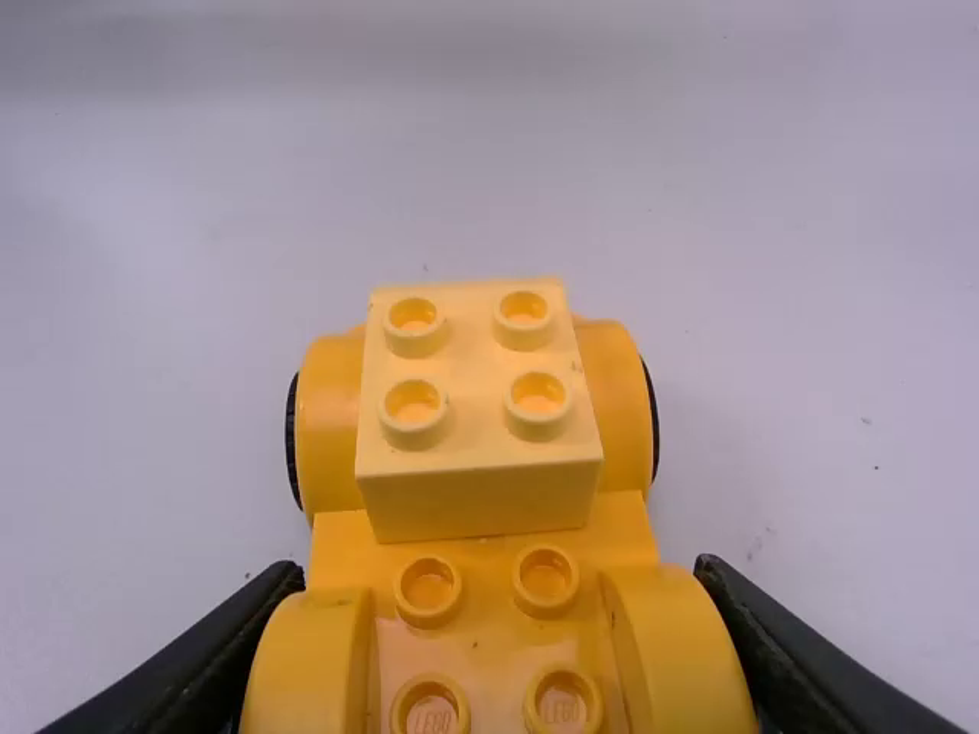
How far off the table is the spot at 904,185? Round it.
about 0cm
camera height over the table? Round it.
about 10cm
